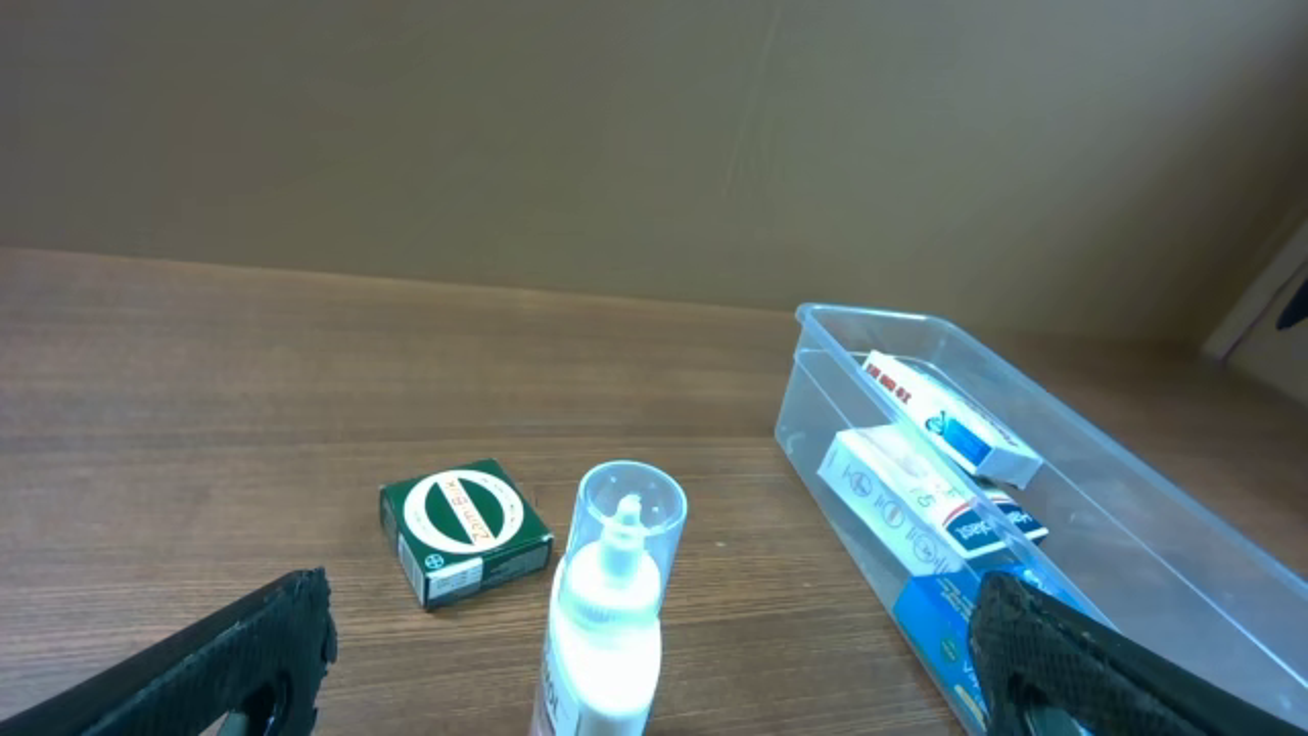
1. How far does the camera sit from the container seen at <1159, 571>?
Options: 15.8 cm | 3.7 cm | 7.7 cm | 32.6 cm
32.6 cm
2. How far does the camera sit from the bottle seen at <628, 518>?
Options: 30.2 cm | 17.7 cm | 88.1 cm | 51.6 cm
17.7 cm
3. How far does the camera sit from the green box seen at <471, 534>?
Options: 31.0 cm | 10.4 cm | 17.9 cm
31.0 cm
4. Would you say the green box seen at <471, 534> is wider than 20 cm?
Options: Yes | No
No
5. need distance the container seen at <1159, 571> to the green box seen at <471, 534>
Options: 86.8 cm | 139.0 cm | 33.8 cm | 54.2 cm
33.8 cm
